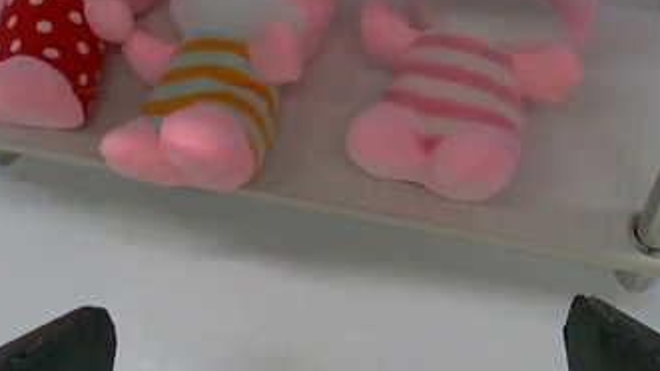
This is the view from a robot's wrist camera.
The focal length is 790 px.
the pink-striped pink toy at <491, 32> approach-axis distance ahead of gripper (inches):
10
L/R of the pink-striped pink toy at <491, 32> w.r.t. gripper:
right
